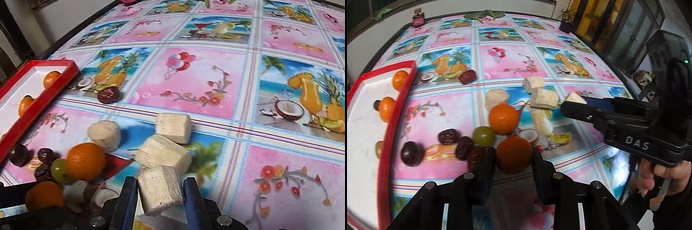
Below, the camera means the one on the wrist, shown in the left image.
Am I right that the pale cut chunk seen at (160, 194) is wider than 0.01 m?
(1) No (2) Yes
2

Estimate depth: the pale cut chunk seen at (160, 194).
(1) 0.11 m (2) 0.05 m (3) 0.22 m (4) 0.44 m
1

